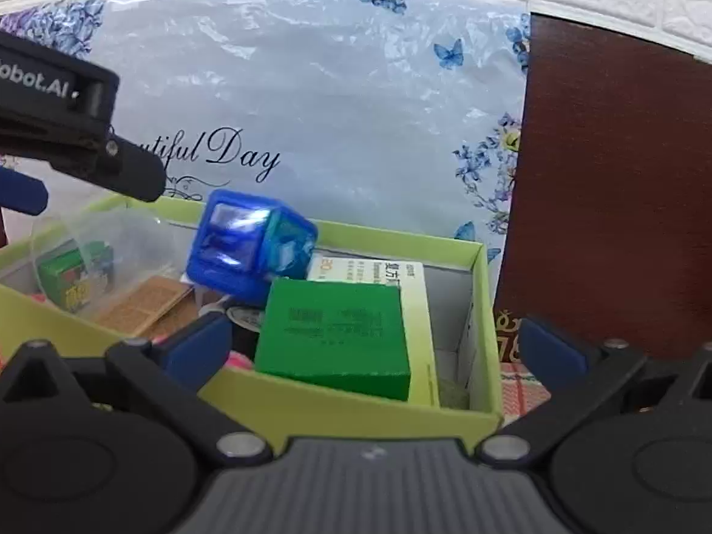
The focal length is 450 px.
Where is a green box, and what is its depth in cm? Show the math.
Position in the image: (332, 334)
Edges: (263, 320), (405, 345)
Size in the image = sqrt((405 - 263)^2 + (345 - 320)^2) = 144 px
Physical size ≈ 6.1 cm
Distance = focal length * physical size / size in the image = 450 * 6.1 / 144 = 19.1 cm
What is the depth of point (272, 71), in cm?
28.6
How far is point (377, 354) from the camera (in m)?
0.176
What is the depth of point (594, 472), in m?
0.047
